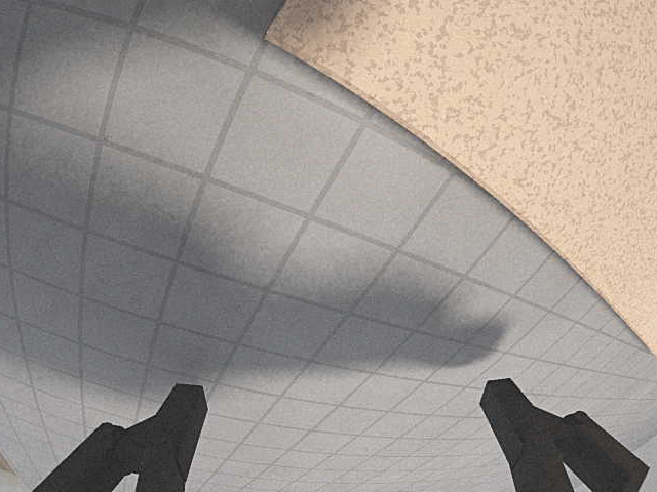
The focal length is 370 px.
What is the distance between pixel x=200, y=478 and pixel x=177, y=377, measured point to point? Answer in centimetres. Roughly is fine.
roughly 11cm
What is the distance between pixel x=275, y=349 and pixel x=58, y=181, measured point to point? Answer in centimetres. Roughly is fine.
roughly 7cm
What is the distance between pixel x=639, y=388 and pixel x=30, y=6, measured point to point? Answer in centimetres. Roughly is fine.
roughly 36cm
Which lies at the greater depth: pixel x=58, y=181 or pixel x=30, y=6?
pixel x=58, y=181
